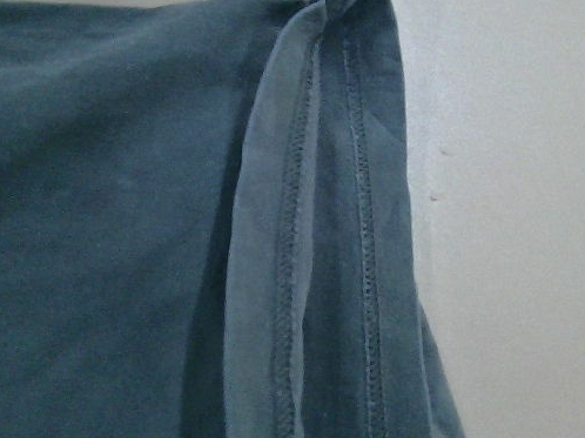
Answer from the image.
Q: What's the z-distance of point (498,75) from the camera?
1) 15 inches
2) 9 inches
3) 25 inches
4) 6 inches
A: 2
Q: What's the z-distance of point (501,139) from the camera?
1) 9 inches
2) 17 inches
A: 1
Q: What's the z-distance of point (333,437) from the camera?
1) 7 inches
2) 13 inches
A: 1
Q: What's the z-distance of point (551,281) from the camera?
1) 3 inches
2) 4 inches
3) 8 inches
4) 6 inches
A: 3
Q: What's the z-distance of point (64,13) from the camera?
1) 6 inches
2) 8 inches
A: 2
